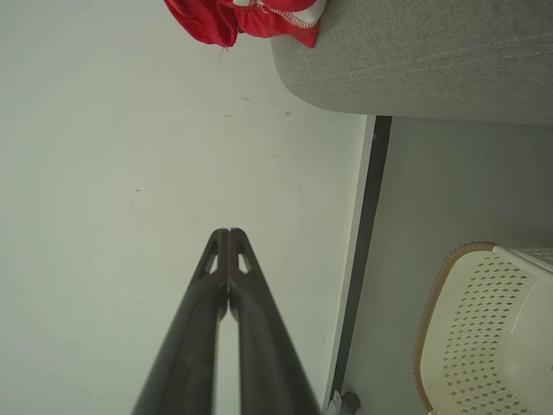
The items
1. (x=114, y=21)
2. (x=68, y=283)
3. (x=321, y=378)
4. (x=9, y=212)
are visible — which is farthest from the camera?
(x=321, y=378)

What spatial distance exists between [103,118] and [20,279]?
0.451 m

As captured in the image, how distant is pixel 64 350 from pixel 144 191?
21.47 inches

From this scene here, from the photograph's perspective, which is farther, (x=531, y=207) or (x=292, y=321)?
(x=292, y=321)

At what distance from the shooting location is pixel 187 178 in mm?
605

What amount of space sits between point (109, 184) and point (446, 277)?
62.7cm

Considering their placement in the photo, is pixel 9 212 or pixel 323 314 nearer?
pixel 9 212

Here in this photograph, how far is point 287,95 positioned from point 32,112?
49.7 centimetres

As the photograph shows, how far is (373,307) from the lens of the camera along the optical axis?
0.788 metres

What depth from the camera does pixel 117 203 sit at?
0.587m

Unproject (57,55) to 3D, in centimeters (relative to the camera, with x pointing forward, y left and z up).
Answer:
(46.6, 39.0, 27.5)

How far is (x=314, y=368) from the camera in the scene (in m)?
0.913

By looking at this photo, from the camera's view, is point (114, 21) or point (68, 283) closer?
point (114, 21)

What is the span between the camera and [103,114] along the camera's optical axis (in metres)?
0.520

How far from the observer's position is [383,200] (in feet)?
2.383

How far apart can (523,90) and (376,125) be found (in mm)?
513

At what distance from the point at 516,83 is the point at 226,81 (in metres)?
0.491

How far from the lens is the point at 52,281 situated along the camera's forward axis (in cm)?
60.8

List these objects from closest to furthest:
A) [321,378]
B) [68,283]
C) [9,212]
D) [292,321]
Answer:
[9,212] < [68,283] < [292,321] < [321,378]

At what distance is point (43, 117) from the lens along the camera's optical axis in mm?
492

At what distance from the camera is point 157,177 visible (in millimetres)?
588

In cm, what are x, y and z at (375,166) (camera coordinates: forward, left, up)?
(69.1, -22.8, 9.4)

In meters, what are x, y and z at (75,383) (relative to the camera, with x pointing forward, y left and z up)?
(0.733, 0.608, -0.534)
